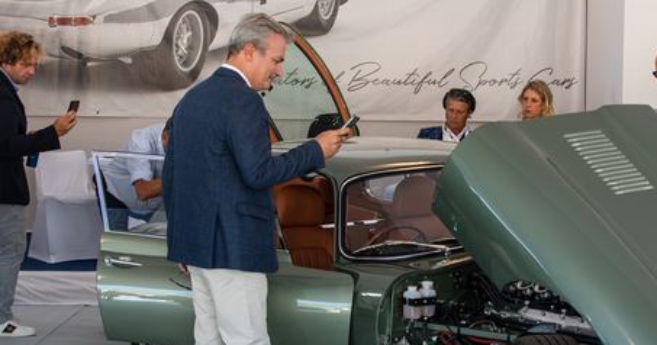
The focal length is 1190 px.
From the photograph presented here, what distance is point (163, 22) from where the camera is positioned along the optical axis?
10301 millimetres

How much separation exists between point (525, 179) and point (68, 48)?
6.95 metres

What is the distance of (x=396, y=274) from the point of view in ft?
14.9

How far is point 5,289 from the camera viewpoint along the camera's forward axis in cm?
656

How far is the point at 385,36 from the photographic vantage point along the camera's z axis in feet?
33.8

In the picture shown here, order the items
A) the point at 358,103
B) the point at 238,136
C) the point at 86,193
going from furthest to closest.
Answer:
the point at 358,103 > the point at 86,193 > the point at 238,136

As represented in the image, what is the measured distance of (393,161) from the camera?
4.94m

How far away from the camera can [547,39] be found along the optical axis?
10131 mm

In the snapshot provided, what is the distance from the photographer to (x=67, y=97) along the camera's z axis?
10403mm

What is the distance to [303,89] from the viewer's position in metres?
5.81

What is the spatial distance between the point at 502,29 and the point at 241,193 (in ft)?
21.2

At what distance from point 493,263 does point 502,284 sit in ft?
0.27

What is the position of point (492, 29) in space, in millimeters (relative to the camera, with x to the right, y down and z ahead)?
(1408, -1225, 10201)

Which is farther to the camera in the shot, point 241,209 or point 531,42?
point 531,42

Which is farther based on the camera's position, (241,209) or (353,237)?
(353,237)

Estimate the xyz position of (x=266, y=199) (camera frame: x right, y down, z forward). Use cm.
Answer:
(-22, 9, 420)

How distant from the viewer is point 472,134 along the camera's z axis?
14.3 ft

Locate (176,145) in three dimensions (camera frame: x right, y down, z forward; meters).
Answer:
(-0.53, -0.09, 4.20)

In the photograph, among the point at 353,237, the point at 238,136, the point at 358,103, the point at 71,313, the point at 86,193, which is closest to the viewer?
the point at 238,136

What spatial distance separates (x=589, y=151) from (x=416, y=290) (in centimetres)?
85

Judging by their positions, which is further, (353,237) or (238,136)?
(353,237)

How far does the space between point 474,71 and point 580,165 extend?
615cm

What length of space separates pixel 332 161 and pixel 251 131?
970mm
